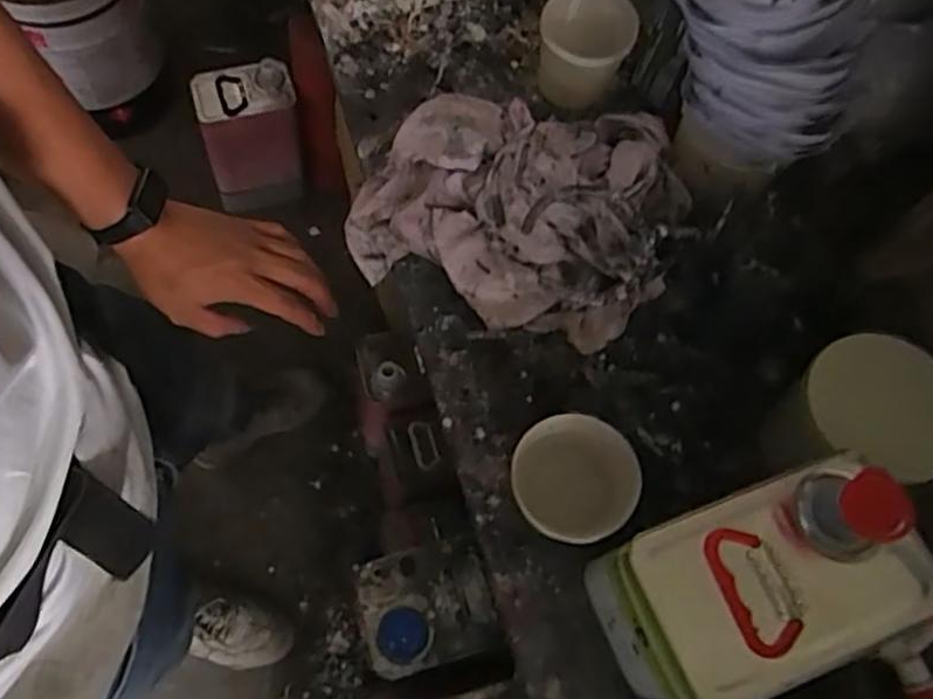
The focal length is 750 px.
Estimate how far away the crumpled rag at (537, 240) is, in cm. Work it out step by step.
Edges: (346, 218), (686, 218)
Real size ~ 32.2 cm
Size in pixels = 686 - 346 = 340 px
Distance = focal length * real size / size in pixels = 750 * 32.2 / 340 = 71.0 cm
